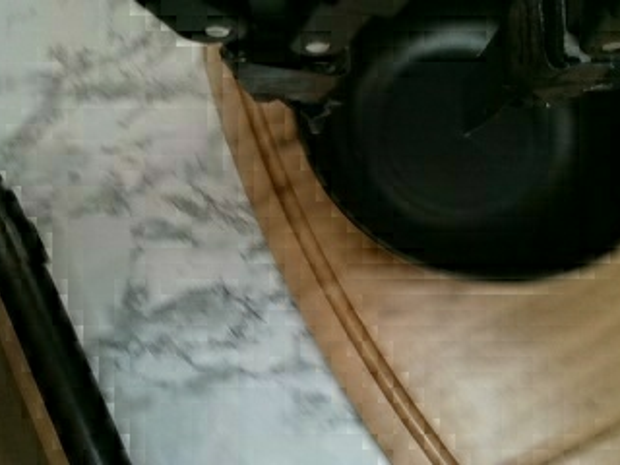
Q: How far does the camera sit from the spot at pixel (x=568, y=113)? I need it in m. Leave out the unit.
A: 0.311
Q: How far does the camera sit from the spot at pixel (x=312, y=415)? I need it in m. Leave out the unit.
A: 0.315
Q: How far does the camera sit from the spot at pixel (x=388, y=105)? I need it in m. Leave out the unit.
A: 0.318
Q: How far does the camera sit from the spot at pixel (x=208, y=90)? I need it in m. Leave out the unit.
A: 0.351
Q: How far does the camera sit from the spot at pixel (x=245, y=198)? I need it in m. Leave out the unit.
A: 0.339
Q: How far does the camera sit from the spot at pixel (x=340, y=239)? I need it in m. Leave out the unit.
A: 0.315
